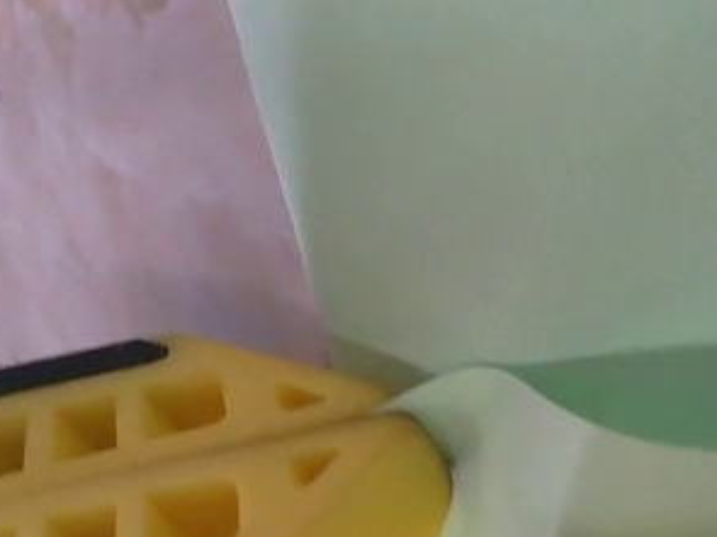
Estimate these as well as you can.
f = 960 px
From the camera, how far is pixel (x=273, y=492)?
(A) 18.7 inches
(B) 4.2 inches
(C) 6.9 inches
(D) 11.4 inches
(B) 4.2 inches
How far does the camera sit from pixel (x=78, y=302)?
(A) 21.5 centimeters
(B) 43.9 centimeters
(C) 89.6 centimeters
(A) 21.5 centimeters
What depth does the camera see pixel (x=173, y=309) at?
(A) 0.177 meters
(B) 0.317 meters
(A) 0.177 meters
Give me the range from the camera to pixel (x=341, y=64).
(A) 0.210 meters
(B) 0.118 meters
(B) 0.118 meters
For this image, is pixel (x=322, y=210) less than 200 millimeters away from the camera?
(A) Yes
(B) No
(A) Yes
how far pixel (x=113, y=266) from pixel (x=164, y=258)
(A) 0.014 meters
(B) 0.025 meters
(B) 0.025 meters
